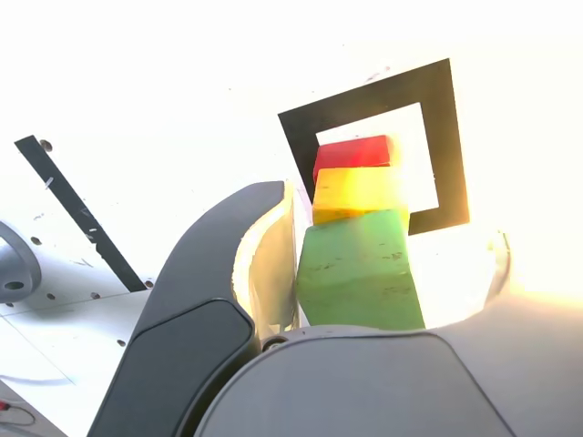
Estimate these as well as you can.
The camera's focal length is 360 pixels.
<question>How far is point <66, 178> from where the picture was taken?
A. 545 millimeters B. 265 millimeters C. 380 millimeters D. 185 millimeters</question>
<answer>B. 265 millimeters</answer>
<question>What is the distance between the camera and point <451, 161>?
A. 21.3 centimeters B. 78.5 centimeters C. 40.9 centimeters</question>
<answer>A. 21.3 centimeters</answer>
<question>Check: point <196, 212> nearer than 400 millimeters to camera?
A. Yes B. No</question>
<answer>A. Yes</answer>
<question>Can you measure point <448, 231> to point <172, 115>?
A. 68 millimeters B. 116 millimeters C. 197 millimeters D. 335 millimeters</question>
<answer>C. 197 millimeters</answer>
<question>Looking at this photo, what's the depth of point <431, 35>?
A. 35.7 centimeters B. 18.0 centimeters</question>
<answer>B. 18.0 centimeters</answer>
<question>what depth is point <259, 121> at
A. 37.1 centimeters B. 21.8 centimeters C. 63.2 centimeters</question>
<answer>B. 21.8 centimeters</answer>
